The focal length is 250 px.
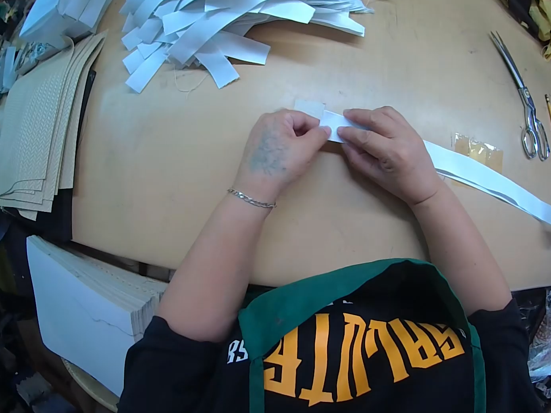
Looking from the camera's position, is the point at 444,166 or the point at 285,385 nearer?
the point at 285,385

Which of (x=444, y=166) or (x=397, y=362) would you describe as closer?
(x=397, y=362)

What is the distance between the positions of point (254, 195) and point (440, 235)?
0.636ft

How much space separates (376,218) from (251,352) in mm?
200

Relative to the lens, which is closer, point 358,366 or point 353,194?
point 358,366

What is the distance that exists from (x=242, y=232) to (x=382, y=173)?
5.76 inches

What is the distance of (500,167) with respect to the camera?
243 millimetres

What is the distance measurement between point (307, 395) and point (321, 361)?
3.1 cm

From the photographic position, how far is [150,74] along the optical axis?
0.939 ft

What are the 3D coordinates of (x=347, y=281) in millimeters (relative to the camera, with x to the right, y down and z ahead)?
(51, 54, 166)

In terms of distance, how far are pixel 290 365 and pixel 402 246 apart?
19.5 cm

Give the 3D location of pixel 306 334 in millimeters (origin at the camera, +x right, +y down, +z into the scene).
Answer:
(23, 103, 177)

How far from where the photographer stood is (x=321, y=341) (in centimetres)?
17.4

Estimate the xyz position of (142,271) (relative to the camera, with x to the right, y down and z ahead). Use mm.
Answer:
(-262, 125, 415)

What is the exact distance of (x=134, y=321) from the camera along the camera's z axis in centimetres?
29.8

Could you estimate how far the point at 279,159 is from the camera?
200mm

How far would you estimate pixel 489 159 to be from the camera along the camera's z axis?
246 millimetres

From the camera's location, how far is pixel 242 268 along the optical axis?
22.6cm

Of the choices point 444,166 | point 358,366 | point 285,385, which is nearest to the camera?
point 285,385

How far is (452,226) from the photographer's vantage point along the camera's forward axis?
0.669ft

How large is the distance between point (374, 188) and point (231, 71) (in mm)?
225

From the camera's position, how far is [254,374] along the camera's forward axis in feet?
0.467

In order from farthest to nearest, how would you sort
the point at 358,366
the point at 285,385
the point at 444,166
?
the point at 444,166, the point at 358,366, the point at 285,385
